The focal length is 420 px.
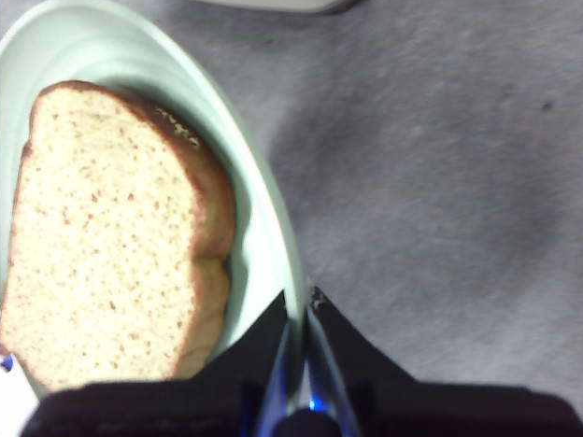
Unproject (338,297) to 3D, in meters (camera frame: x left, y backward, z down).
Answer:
(-0.032, -0.281, 0.053)

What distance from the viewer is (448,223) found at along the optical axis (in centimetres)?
25.4

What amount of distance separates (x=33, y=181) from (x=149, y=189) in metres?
0.067

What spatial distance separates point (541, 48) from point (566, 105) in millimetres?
38

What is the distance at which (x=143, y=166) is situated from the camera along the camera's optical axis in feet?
0.502

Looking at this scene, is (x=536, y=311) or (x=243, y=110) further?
(x=243, y=110)

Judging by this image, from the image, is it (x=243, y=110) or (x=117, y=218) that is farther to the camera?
(x=243, y=110)

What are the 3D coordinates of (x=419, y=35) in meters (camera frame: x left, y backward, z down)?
(-0.085, -0.280, -0.122)

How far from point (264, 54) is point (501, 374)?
0.923ft

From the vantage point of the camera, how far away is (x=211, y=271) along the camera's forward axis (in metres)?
0.156

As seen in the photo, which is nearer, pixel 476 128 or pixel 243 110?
pixel 476 128

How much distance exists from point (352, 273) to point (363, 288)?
0.042 feet

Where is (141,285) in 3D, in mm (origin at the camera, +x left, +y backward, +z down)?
(57, -161, 25)

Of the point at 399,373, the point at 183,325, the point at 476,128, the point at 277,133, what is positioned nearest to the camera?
the point at 399,373

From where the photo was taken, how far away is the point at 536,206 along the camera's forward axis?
233mm

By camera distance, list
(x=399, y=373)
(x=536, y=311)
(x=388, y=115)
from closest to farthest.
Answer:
(x=399, y=373), (x=536, y=311), (x=388, y=115)

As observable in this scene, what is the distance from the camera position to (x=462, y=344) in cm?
24.2

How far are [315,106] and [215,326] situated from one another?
0.198 meters

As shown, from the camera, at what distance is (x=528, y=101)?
24.0 cm

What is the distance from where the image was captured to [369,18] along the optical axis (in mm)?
301

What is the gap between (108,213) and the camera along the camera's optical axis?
16.5 centimetres

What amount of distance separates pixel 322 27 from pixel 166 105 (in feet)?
0.657

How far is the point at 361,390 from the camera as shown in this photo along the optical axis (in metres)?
0.069
